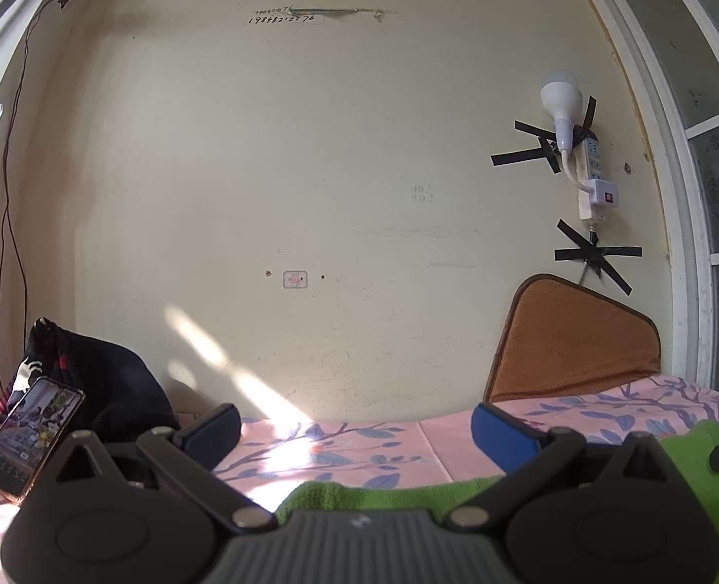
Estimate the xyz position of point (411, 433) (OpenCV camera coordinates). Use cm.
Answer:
(6.8, 18.2, 44.7)

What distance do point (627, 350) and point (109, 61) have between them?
3.711 feet

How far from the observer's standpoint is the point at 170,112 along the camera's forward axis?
0.505 m

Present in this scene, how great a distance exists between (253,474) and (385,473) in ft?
0.431

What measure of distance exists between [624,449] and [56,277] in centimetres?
72.3

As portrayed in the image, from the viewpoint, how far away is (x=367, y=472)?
0.329 metres

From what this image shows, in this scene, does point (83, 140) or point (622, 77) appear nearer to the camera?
point (83, 140)

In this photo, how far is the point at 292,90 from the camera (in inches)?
20.57

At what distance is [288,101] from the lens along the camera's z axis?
1.709ft

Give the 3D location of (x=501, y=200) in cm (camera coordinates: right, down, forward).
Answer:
(22.2, -14.7, 53.9)

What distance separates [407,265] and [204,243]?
0.972 ft

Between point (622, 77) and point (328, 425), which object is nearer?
point (328, 425)

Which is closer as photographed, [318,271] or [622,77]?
[318,271]

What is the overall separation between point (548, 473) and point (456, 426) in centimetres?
42.2

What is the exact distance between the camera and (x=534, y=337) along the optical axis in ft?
1.689

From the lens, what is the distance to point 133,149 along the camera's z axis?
0.498m

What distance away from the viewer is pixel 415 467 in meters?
0.334

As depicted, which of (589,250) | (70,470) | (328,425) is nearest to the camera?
(70,470)

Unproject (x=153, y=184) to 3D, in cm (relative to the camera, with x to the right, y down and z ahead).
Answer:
(-32.2, -17.4, 49.8)

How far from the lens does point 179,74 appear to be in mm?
509

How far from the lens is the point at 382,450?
1.292ft

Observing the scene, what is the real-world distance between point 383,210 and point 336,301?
147mm

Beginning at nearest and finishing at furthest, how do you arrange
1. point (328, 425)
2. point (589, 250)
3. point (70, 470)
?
point (70, 470) < point (328, 425) < point (589, 250)
